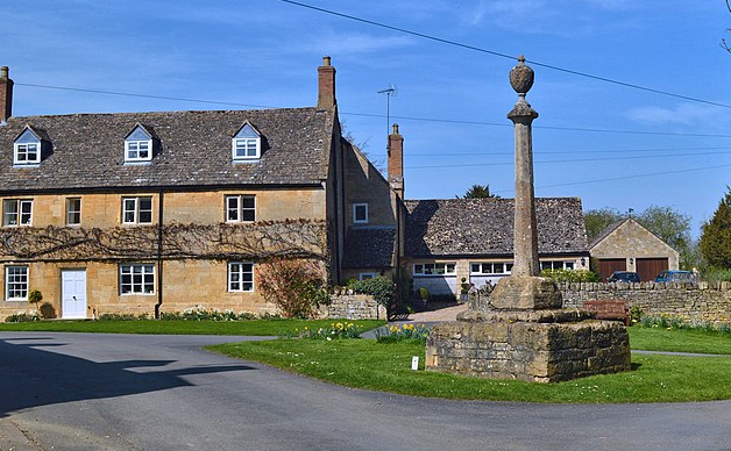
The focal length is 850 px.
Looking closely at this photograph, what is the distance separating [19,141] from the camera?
41069mm

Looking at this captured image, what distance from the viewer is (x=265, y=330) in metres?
30.1

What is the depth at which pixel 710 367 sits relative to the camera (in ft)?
56.5

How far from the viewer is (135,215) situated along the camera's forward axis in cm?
3958

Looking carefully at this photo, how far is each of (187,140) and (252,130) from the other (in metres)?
3.54

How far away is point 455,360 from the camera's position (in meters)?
16.4

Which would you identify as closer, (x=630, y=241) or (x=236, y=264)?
(x=236, y=264)

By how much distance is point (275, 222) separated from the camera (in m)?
38.5

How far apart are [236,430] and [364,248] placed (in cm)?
3161

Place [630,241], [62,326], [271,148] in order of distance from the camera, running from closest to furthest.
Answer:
1. [62,326]
2. [271,148]
3. [630,241]

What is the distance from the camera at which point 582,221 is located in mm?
48545

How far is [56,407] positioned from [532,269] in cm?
883

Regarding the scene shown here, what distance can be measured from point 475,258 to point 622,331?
2977 cm

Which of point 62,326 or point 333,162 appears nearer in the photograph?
point 62,326

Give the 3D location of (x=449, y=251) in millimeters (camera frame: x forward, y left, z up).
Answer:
(47009, -4683, -1451)

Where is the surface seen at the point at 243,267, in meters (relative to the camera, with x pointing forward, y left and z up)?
(38.90, 5.52, -1.93)

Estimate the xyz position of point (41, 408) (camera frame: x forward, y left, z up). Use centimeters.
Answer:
(1291, 483, -273)

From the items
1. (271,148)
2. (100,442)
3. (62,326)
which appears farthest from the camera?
(271,148)

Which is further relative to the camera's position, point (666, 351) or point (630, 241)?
point (630, 241)

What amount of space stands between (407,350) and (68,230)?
80.4 feet

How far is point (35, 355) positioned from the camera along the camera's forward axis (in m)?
20.4

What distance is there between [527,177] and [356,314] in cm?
2040

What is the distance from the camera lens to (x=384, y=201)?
1780 inches
